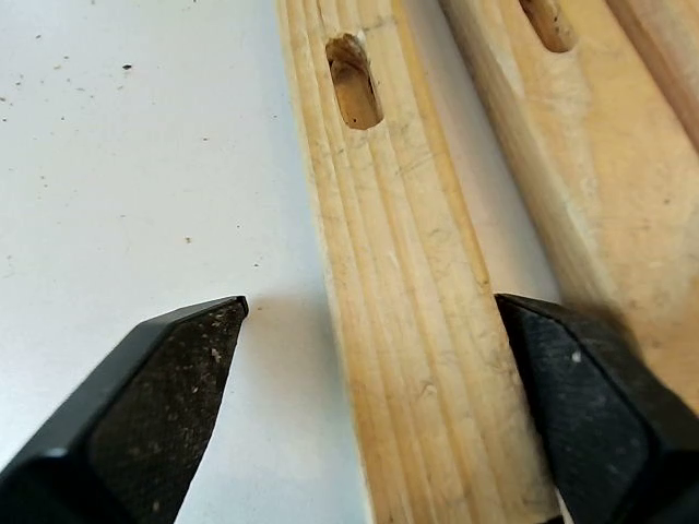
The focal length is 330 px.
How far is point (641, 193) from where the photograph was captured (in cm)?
8.2

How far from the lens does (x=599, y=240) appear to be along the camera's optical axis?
8.1 cm

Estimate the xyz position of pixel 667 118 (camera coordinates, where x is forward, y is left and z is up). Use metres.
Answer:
(0.084, -0.079, 0.043)

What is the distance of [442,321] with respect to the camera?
7.6 cm

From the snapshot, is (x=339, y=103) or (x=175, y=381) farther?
(x=339, y=103)

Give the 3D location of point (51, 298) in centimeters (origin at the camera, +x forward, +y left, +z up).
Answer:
(10.8, 10.1, -0.5)

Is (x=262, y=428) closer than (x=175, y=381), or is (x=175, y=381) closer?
(x=175, y=381)

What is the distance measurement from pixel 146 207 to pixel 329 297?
7.7cm

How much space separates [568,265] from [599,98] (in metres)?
0.042

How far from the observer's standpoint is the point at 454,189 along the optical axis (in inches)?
3.51

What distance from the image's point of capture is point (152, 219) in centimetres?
11.4

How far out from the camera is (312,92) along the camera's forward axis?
93mm

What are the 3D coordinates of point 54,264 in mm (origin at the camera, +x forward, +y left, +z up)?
(111, 103, 7)

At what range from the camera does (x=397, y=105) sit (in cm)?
8.7

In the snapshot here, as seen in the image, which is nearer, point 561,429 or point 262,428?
point 561,429

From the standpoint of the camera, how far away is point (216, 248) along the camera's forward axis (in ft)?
0.364

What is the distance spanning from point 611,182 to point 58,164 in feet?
0.577

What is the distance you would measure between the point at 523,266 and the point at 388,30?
0.082m

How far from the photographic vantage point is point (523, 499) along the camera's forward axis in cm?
7.0

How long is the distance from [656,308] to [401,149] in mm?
71
